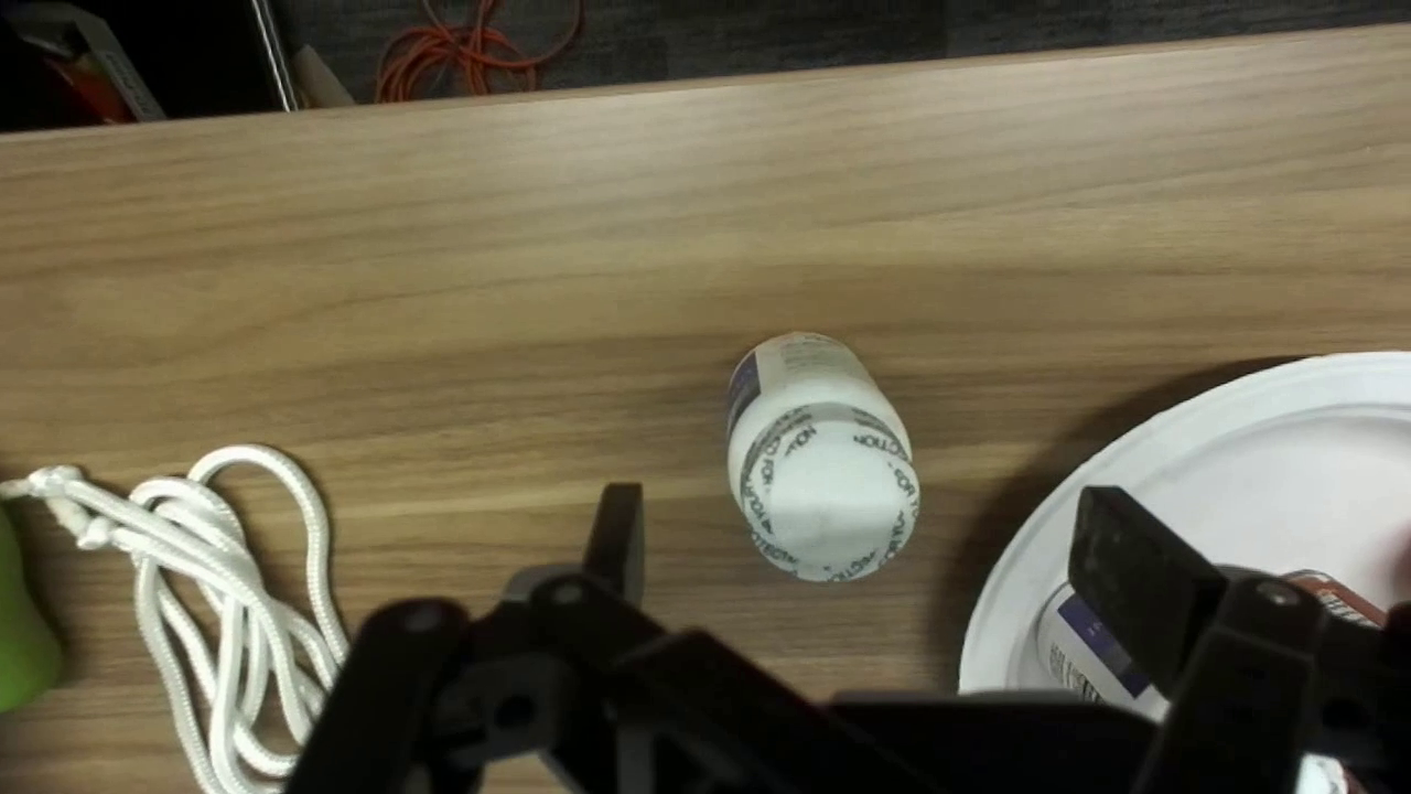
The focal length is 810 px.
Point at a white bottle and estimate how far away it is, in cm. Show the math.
Position in the image: (827, 473)
Edge pixels: (730, 487), (904, 429)
Apparent size = sqrt((904 - 730)**2 + (487 - 429)**2) = 183 px
Physical size ~ 4.3 cm
Distance = focal length * physical size / apparent size = 810 * 4.3 / 183 = 19.0 cm
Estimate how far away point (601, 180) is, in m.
0.243
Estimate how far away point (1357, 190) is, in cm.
24.0
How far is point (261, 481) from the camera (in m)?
0.272
